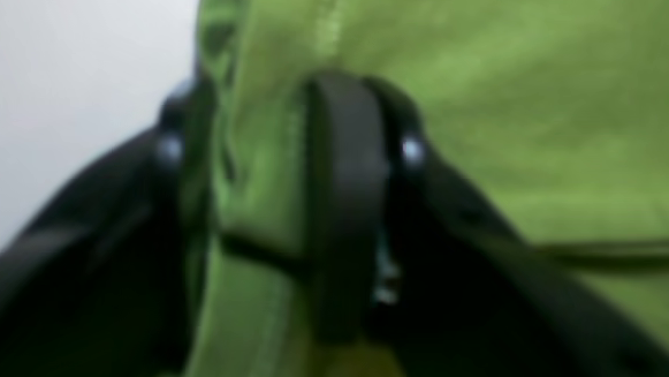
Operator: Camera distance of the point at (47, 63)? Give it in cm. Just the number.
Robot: 12.4
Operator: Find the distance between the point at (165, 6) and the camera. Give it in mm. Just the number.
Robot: 127
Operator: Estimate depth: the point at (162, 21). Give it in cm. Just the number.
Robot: 12.7
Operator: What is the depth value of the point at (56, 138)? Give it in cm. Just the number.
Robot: 12.2
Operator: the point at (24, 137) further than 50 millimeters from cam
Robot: yes
